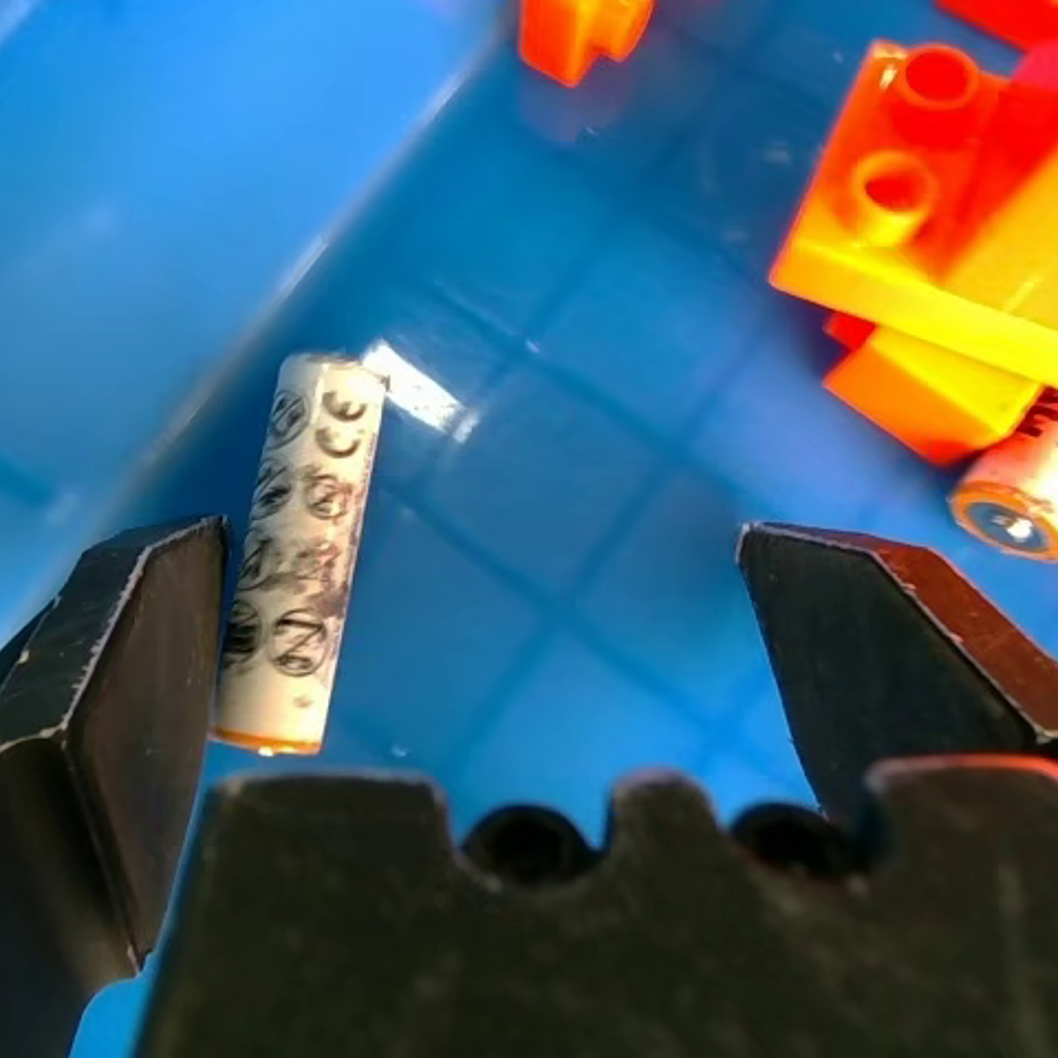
Tell me the width of the batteries at pixel column 296, row 552 in the real world. Use inches. Reply in plain English.
Approximately 0.5 inches.
The batteries at pixel column 296, row 552 length (inches)? Reply in plain English.
It's about 1.9 inches long.
In this picture, how far from the camera is the batteries at pixel column 296, row 552 (inches)? Reply in plain English.
I'd say 4.1 inches.
